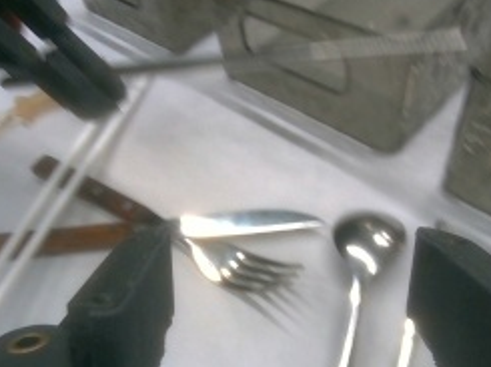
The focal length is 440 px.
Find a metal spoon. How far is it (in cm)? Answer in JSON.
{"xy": [369, 235], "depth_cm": 23.0}
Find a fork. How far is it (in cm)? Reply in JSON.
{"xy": [241, 271], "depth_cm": 22.8}
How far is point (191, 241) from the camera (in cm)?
24.3
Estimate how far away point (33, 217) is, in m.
0.274
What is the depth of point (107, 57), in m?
0.376
